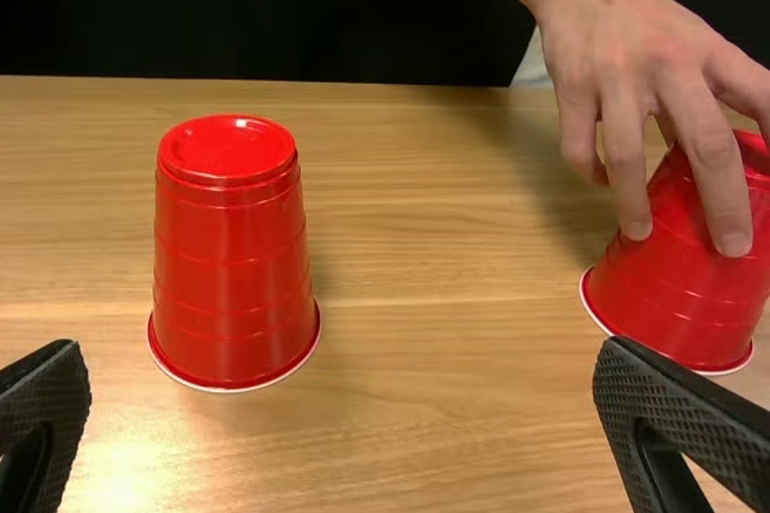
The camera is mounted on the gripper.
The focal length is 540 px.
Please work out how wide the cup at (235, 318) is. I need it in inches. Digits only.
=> 2.7
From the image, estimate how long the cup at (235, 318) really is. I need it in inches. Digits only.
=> 5.3
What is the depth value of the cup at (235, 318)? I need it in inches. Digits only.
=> 9.7
